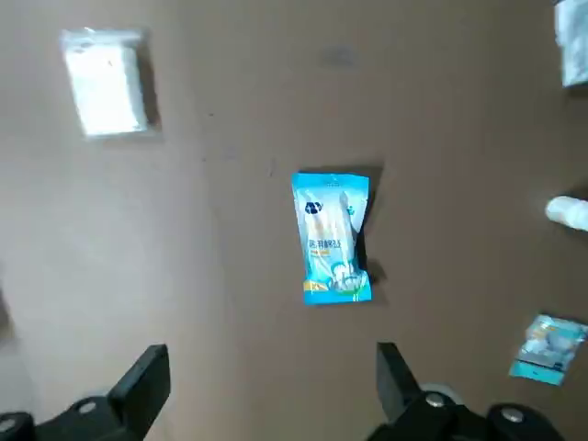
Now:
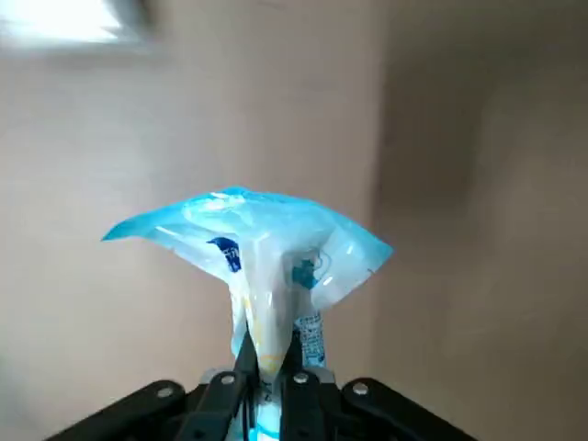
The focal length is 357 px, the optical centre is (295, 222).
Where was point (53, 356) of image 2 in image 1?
[63, 338]
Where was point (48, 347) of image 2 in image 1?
[60, 331]
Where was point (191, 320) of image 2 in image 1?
[163, 298]
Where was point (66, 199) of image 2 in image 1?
[92, 217]
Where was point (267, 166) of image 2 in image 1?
[207, 191]
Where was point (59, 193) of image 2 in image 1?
[89, 213]
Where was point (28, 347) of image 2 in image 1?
[45, 332]
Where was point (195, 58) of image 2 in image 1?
[170, 138]
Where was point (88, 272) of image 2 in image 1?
[98, 266]
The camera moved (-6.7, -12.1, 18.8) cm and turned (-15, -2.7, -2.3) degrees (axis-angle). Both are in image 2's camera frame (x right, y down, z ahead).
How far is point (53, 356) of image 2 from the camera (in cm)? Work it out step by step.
Same point in image 1: (63, 338)
Lens distortion: small
With the camera's turn undone = (63, 338) rotated by (15, 2.7, 2.3) degrees = (93, 231)
Parallax in y = 231 - 356 = -125 px
Pixels from centre = 231 - 222 = 9 px
Depth = (focal length · move down - pixels from centre · move ahead) / parallax = (357 · (-12.1) - 9 · 18.8) / (-125) = (-4319.7 - 169.2) / (-125) = -4488.9 / (-125) = 35.9 cm
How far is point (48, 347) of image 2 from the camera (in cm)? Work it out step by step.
Same point in image 1: (60, 331)
Lens distortion: small
With the camera's turn undone = (60, 331) rotated by (15, 2.7, 2.3) degrees = (90, 224)
Parallax in y = 224 - 347 = -123 px
Pixels from centre = 224 - 222 = 2 px
Depth = (focal length · move down - pixels from centre · move ahead) / parallax = (357 · (-12.1) - 2 · 18.8) / (-123) = (-4319.7 - 37.6) / (-123) = -4357.3 / (-123) = 35.4 cm
